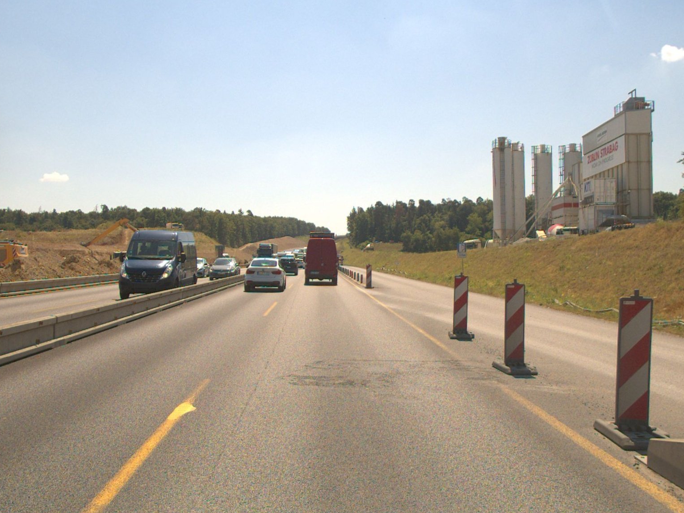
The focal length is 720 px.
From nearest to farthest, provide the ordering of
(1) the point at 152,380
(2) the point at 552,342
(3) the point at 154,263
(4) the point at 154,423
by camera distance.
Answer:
1. (4) the point at 154,423
2. (1) the point at 152,380
3. (2) the point at 552,342
4. (3) the point at 154,263

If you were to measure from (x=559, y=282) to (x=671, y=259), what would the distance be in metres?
8.04

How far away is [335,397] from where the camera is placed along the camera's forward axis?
8.04 m

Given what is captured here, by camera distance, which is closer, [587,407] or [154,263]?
[587,407]

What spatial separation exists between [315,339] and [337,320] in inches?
175

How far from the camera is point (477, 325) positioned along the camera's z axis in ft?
56.0

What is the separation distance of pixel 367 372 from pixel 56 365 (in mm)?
4376

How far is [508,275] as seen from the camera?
45.4 metres

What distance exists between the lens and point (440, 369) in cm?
1020

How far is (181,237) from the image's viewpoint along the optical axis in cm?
2759

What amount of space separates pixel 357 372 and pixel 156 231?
19.6m

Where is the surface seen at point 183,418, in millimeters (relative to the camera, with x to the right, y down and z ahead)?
(-1529, 1486, 6919)

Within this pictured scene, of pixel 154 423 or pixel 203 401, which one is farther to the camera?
pixel 203 401

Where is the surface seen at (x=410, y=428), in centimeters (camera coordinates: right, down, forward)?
(63, 151, 666)

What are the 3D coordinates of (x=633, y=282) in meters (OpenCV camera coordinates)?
(11.39, 0.97, 28.43)

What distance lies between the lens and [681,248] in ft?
94.1

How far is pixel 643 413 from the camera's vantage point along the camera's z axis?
723 centimetres

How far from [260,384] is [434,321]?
33.2 ft

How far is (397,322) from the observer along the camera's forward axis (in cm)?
1763

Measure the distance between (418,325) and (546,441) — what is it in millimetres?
10887

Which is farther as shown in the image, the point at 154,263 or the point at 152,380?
the point at 154,263

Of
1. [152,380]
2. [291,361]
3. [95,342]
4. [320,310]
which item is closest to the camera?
[152,380]

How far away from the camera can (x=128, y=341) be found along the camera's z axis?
12936 mm
